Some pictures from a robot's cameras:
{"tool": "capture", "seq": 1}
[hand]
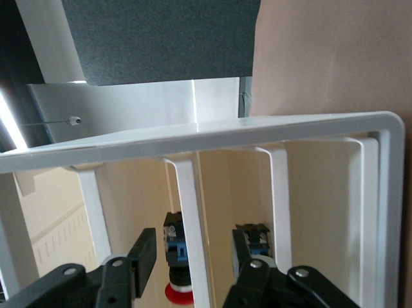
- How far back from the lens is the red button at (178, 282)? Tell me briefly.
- 22.4 centimeters.
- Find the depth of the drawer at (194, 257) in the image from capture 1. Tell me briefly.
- Somewhere near 18.6 centimeters.
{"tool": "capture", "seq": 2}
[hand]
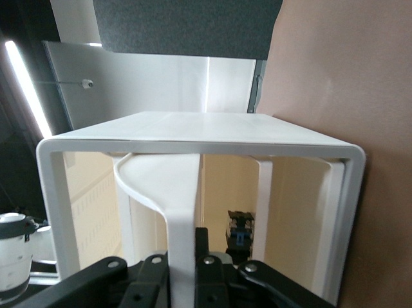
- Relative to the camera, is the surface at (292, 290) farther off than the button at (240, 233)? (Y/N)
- N
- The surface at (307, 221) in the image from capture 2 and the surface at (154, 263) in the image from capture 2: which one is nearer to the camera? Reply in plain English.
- Should be the surface at (154, 263) in the image from capture 2.
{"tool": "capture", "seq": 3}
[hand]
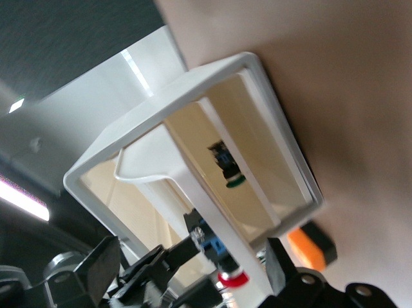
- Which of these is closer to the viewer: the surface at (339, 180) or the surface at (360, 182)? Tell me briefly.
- Closer: the surface at (360, 182)
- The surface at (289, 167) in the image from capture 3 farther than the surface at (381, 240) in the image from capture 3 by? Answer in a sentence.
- The gap is 10.2 centimeters.
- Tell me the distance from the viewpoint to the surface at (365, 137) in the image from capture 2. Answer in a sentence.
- It's roughly 23.4 centimeters from the lens.
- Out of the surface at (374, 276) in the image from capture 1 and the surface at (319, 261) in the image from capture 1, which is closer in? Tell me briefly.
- the surface at (374, 276) in the image from capture 1
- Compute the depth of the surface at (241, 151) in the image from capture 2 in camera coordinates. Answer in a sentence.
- The depth is 22.0 centimeters.
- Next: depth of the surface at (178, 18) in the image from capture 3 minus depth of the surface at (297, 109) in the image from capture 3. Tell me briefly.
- By about 23.6 centimeters.
